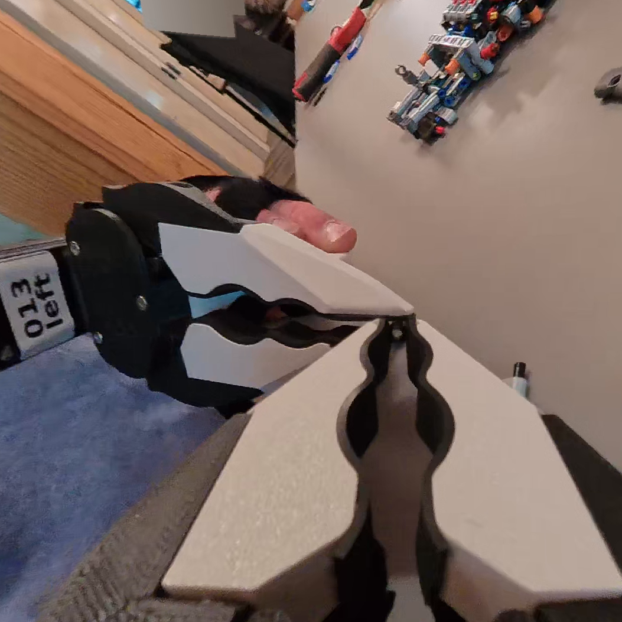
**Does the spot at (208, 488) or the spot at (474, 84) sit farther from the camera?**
the spot at (474, 84)

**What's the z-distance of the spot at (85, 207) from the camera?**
22.4 centimetres

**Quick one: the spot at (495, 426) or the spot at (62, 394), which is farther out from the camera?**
the spot at (62, 394)

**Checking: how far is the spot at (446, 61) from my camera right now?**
40.8 centimetres

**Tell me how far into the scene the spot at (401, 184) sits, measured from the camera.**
38.6 centimetres

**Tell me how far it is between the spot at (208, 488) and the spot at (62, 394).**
22.8 centimetres

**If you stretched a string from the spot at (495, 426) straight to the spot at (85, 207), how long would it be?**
19.7 centimetres

